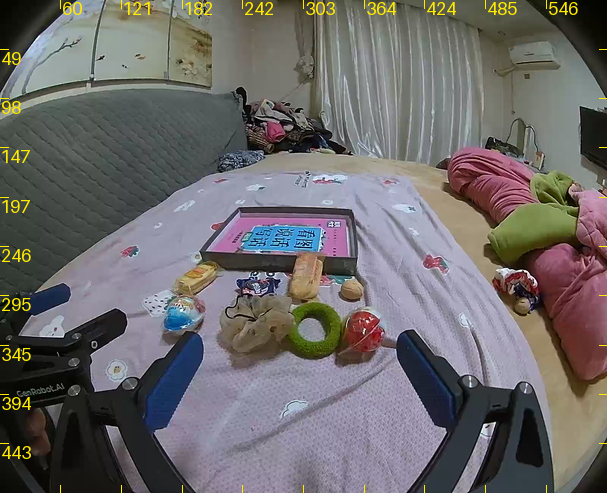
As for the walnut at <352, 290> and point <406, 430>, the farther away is the walnut at <352, 290>.
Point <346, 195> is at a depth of 28.2 in.
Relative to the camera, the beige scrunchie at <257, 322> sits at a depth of 8.7 in.
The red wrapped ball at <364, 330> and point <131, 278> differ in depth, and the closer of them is the red wrapped ball at <364, 330>.
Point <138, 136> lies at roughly 27.2 in from the camera.
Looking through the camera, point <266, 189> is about 31.3 in away.
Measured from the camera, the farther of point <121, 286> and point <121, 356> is point <121, 286>.
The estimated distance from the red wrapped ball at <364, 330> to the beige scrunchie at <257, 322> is 4.4 in.
